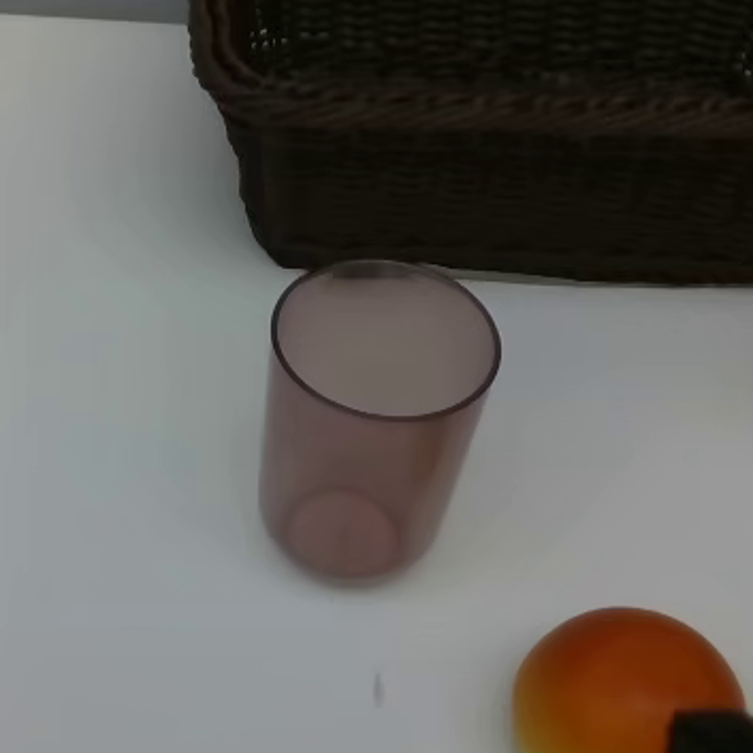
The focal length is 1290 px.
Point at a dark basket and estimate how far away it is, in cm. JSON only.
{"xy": [606, 103], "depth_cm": 47.0}
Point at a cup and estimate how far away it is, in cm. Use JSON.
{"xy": [382, 348], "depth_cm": 43.5}
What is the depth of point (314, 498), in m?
0.420
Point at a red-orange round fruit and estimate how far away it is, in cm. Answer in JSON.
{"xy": [602, 685], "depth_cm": 38.8}
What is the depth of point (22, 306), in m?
0.542
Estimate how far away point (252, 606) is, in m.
0.452
